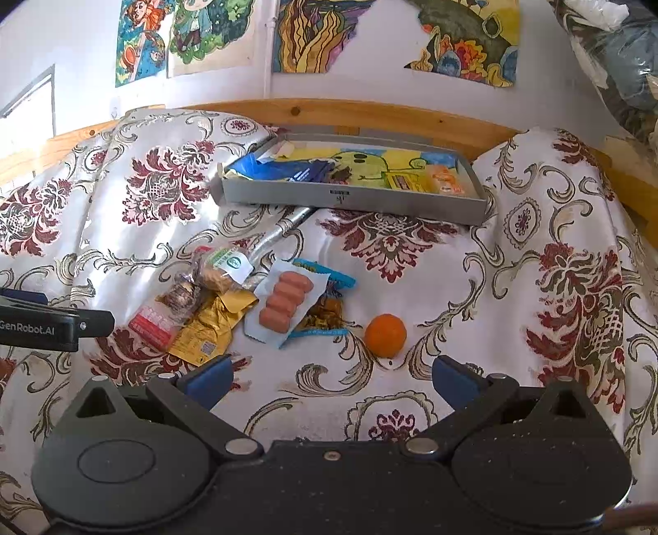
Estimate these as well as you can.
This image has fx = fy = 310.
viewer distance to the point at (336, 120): 53.6 centimetres.
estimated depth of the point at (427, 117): 49.1 centimetres.
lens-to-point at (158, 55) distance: 55.2 centimetres.
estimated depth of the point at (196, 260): 31.4 centimetres.
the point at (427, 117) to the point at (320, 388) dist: 50.5 centimetres.
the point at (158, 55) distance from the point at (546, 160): 91.0 centimetres.
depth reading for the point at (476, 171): 42.7 centimetres.
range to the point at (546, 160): 31.6 centimetres.
